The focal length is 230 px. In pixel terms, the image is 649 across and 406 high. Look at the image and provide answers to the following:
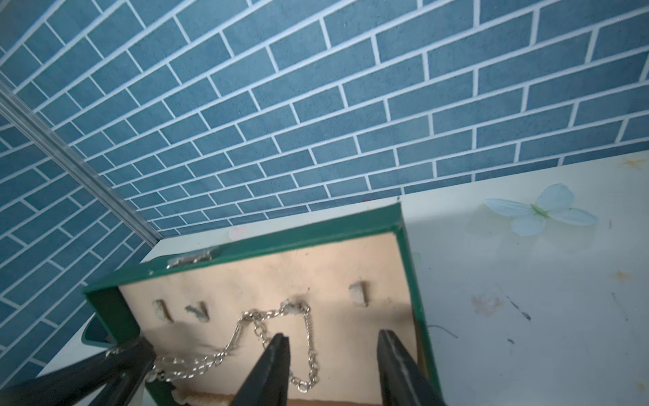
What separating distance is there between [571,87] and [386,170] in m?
0.27

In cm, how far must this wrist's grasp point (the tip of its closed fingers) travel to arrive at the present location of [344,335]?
5.8

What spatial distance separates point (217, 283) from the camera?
0.523 ft

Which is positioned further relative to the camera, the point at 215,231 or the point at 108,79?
the point at 215,231

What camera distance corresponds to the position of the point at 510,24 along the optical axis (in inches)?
11.12

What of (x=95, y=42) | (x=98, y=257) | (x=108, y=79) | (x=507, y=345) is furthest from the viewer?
(x=98, y=257)

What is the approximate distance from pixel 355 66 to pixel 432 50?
0.11m

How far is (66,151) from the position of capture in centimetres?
56.2

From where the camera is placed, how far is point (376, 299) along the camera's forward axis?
131 mm

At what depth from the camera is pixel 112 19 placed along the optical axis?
1.196 ft

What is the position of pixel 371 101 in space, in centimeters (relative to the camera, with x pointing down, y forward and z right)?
(-16.5, 37.0, 7.2)

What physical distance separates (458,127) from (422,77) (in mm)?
98

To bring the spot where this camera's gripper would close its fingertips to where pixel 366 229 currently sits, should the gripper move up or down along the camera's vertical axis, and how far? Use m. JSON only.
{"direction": "up", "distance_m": 0.043}

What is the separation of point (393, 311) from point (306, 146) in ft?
1.20

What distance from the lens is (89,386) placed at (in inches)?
4.30

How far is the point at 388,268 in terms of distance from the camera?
0.12 metres

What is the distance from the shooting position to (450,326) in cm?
25.7

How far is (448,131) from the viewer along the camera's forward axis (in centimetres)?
37.7

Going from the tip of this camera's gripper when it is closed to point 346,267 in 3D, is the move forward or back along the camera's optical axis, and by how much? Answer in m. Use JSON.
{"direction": "forward", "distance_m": 0.033}

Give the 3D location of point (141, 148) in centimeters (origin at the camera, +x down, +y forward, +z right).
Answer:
(-13.4, 52.6, -43.1)

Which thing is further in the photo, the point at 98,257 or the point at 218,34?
the point at 98,257

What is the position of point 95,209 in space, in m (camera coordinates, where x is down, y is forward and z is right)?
(-0.002, 0.615, -0.630)

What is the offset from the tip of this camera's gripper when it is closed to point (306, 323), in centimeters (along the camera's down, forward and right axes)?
(1.8, 5.4, -1.5)

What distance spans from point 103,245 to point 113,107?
14.39 inches

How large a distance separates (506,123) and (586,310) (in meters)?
0.25

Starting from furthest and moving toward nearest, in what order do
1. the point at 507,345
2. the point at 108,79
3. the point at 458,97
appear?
the point at 108,79
the point at 458,97
the point at 507,345

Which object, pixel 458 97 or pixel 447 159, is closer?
pixel 458 97
